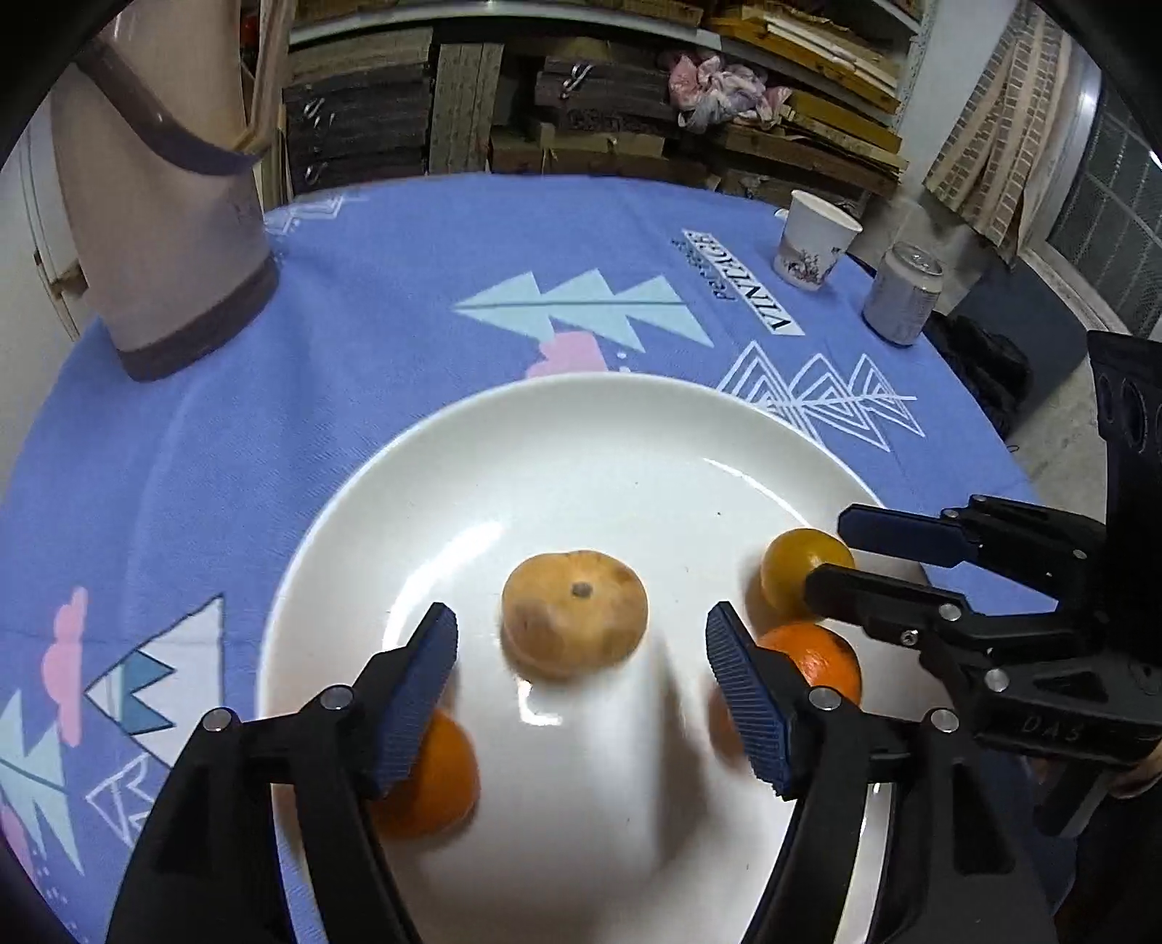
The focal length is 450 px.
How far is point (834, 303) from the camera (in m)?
0.354
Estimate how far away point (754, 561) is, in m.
0.178
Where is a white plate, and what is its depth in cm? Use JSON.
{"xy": [553, 451], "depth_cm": 18.2}
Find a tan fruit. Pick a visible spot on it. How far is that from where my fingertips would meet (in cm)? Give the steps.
Where the fingertips would meet: at (581, 611), depth ~ 13.1 cm
Tan fruit: at (574, 614), depth ~ 12.2 cm
Forward = object depth - fingertip depth = 12.2 - 13.1 = -0.9 cm
Right of the fingertips ~ -0.2 cm
Down from the fingertips ~ -0.1 cm
Straight-line distance = sqrt(forward**2 + right**2 + down**2) = sqrt((-0.9)**2 + (-0.2)**2 + (-0.1)**2) = 0.9 cm
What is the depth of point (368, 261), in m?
0.277
